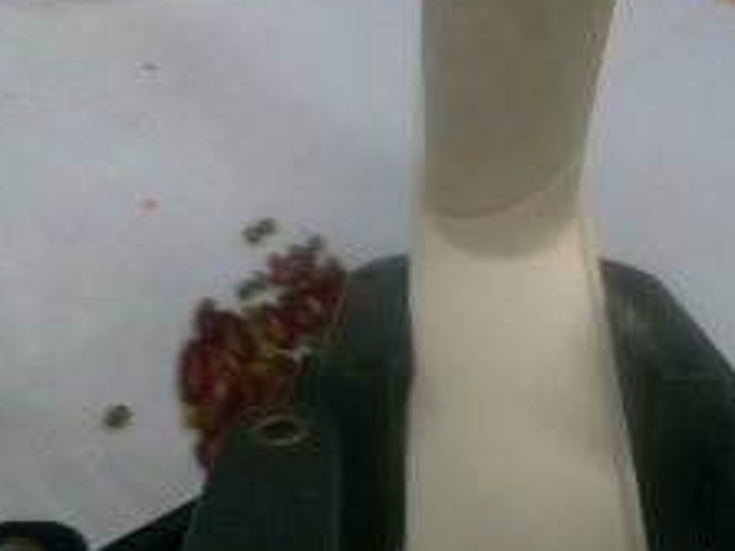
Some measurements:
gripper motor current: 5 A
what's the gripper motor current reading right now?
5 A
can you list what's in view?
red and green beans, dark gripper, pale curved object, white surface
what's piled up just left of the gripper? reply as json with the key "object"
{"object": "beans"}
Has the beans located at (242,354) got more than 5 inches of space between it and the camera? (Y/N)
Y
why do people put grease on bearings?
it cuts down friction and wear so the parts move smoothly.
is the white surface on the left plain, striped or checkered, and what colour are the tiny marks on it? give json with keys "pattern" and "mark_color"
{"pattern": "plain", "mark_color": "red"}
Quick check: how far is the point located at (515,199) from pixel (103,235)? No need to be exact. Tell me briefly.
Estimated: 5 inches.
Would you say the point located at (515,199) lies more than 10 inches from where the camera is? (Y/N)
N
